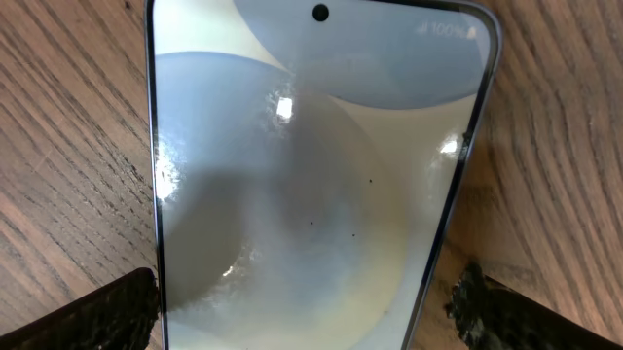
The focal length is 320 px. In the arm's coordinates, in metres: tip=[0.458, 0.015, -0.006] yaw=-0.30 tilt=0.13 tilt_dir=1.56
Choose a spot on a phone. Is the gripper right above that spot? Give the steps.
Phone: at (318, 96)
Spot straight below the gripper: (309, 282)
Gap right in the image ≈ 0.002 m
Gap up in the image ≈ 0.056 m
Image right, in the arm's axes = (cos(yaw), sin(yaw)) = (cos(-0.30), sin(-0.30)) = (0.955, -0.296)
Image up, in the arm's axes = (-sin(yaw), cos(yaw)) = (0.296, 0.955)
Move = gap right × image right + gap up × image up = 0.002 × (0.955, -0.296) + 0.056 × (0.296, 0.955) = (0.018, 0.053) m
Target = tip + move = (0.458, 0.015) + (0.018, 0.053) = (0.476, 0.068) m
Distance to move = √(0.018² + 0.053²) = 0.056 m
Lined up (within 0.02 m)? 0.056 ≥ 0.02, so no
